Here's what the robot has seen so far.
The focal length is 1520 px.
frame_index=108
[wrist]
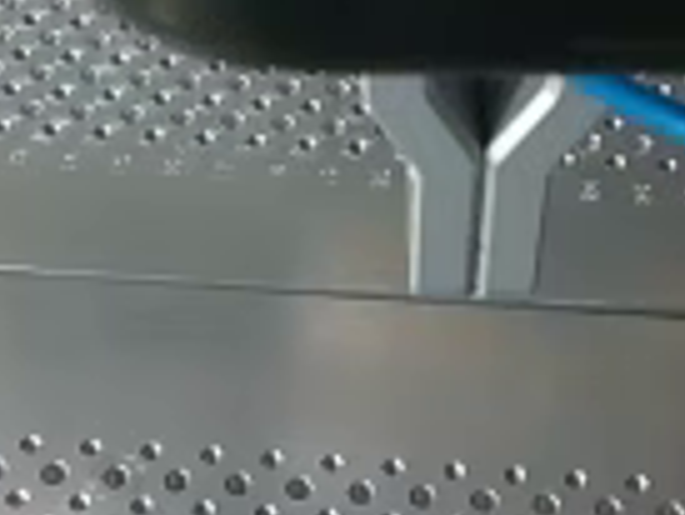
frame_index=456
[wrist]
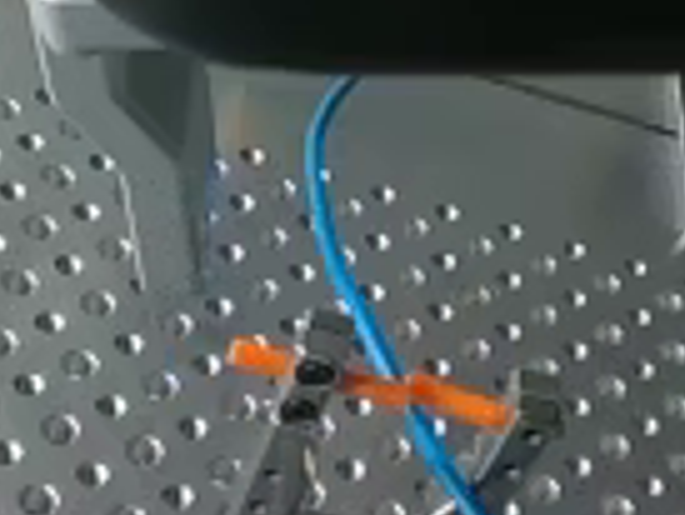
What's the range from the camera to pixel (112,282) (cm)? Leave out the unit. 38.9
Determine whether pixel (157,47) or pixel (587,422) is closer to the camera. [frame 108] pixel (587,422)
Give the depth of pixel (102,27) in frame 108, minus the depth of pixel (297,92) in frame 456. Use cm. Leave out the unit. 16.6
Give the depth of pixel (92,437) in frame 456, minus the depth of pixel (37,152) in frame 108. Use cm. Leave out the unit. -22.7
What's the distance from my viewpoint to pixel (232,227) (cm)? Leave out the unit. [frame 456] 41.5
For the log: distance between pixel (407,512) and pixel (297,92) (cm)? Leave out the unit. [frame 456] 14.7
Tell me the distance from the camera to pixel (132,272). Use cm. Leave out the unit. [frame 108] 54.9
